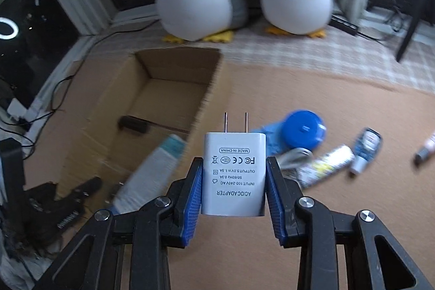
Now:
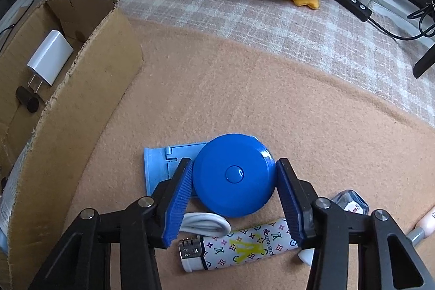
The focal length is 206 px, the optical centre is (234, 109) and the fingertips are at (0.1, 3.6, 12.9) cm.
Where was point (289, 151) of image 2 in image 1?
[328, 116]
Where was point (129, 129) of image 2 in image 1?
[236, 123]
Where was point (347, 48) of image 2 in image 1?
[347, 56]
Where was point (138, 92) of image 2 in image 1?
[234, 104]
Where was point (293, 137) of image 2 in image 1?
[328, 109]
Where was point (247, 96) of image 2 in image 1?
[298, 94]
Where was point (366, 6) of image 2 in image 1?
[355, 25]
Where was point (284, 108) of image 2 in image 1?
[319, 96]
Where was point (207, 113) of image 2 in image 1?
[279, 107]
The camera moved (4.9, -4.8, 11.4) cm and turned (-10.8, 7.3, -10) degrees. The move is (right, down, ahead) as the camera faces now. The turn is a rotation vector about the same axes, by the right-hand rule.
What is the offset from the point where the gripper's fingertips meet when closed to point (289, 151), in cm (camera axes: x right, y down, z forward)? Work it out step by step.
In image 1: (328, 116)
Lens distortion: small
Corrected for the turn = (328, 116) rotated by (10.8, -7.3, 10) degrees = (299, 91)
Parallax in y = 91 - 151 = -60 px
Pixels from centre = 91 - 109 = -18 px
Depth = (focal length · move down - pixels from centre · move ahead) / parallax = (206 · (-4.8) - (-18) · 11.4) / (-60) = (-988.8 - (-205.2)) / (-60) = -783.6 / (-60) = 13.1 cm
Right of the camera ≈ 3.7 cm
Down from the camera ≈ 2.8 cm
Offset = (right, down, depth) - fingertips = (3.7, 2.8, 13.1) - (0.1, 3.6, 12.9) = (3.6, -0.8, 0.2) cm
Would the fingertips close on that exact spot? maybe
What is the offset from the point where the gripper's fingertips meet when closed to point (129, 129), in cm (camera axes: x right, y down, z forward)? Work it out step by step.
In image 1: (236, 123)
Lens distortion: too large to triangulate
Depth by eye ≈ 14.2 cm
Right of the camera ≈ -8.0 cm
Down from the camera ≈ 1.5 cm
Offset = (right, down, depth) - fingertips = (-8.0, 1.5, 14.2) - (0.1, 3.6, 12.9) = (-8.1, -2.1, 1.3) cm
Would the fingertips close on that exact spot? no
